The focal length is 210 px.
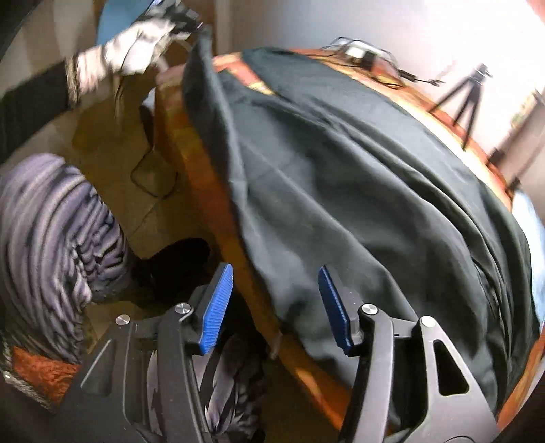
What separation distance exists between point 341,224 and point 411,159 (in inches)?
5.70

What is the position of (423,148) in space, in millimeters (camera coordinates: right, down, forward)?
(223, -102, 241)

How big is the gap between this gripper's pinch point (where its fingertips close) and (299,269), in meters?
0.017

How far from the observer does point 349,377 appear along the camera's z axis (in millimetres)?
94

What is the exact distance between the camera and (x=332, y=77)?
0.355m

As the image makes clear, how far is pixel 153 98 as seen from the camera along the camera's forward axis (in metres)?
0.535

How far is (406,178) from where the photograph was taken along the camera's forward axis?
0.180m

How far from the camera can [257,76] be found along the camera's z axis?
0.340m

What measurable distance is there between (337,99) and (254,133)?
0.548ft

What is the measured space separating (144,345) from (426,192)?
24.0 centimetres

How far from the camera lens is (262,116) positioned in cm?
24.3

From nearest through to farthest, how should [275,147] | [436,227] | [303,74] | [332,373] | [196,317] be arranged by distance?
[196,317], [332,373], [436,227], [275,147], [303,74]

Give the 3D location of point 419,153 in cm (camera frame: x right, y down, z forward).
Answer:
(20.2, -8.8, 23.0)

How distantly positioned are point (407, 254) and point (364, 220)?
0.045 m

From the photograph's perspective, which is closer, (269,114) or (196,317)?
(196,317)

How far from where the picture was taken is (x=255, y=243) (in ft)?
0.460

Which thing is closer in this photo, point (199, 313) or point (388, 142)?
point (199, 313)

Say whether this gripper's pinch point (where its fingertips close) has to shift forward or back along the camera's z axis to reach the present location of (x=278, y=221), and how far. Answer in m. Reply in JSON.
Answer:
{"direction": "forward", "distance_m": 0.030}

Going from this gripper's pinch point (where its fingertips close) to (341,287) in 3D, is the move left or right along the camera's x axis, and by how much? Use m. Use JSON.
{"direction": "right", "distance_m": 0.029}

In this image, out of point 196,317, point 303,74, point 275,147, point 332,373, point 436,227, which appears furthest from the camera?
point 303,74

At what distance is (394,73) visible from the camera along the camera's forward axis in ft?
1.553

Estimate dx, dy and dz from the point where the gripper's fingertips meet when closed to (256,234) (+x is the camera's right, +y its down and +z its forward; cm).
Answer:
(-1.3, -2.5, 1.7)

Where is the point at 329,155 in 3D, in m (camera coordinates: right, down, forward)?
(0.055, -0.060, 0.194)

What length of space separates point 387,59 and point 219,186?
69.1cm

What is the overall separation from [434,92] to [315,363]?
0.706 meters

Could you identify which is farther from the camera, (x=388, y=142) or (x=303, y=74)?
(x=303, y=74)

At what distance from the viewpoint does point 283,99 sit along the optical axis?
0.276 m
